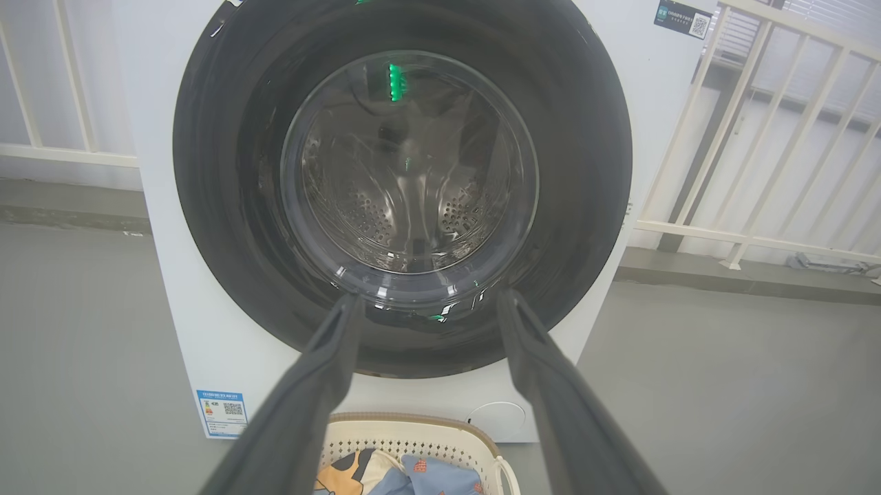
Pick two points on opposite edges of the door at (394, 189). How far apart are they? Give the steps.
True size ≈ 45.1 cm
Opposite edges: (178, 189), (629, 189)
Size in the image = 629 - 178 = 451 px
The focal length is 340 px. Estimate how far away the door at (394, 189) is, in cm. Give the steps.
Distance from the camera = focal length · true size / size in the image = 340 · 45.1 / 451 = 34.0 cm
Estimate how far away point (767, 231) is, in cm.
125.9
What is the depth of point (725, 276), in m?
1.246
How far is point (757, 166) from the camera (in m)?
1.160
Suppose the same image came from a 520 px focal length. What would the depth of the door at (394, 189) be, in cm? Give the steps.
Distance from the camera = focal length · true size / size in the image = 520 · 45.1 / 451 = 52.0 cm
